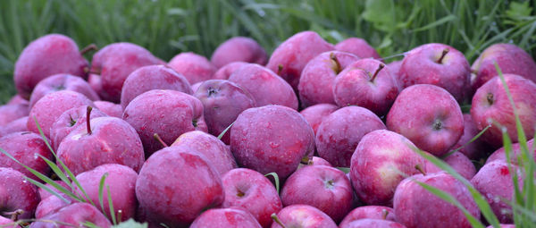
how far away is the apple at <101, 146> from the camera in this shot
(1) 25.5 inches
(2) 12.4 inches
1
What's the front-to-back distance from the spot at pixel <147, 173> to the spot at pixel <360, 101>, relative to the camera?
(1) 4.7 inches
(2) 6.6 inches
2
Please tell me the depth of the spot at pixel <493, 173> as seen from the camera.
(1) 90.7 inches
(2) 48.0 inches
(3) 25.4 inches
3
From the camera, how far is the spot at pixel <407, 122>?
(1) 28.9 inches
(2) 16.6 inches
1
